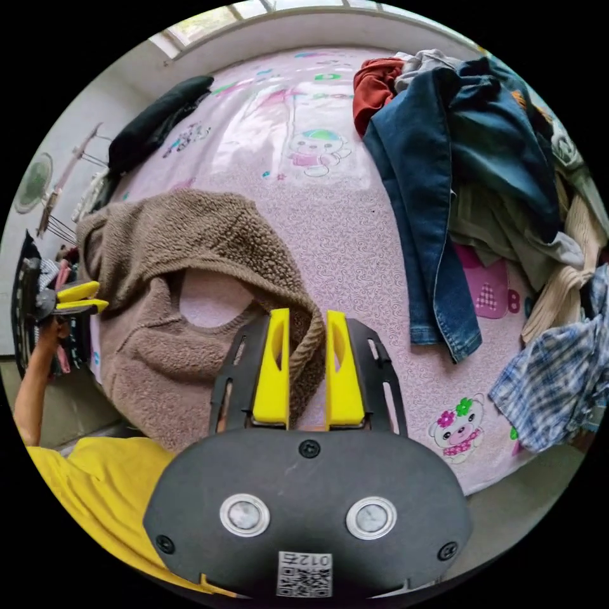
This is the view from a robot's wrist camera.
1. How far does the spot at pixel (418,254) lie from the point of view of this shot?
About 174 mm from the camera.
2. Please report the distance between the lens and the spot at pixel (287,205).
Approximately 217 mm.
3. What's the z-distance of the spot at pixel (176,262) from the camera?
Approximately 201 mm.
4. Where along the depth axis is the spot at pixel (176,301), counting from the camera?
The spot at pixel (176,301) sits about 221 mm away.
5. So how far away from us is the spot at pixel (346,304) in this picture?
It's about 199 mm away.
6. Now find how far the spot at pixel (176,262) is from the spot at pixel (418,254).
Looks like 306 mm.
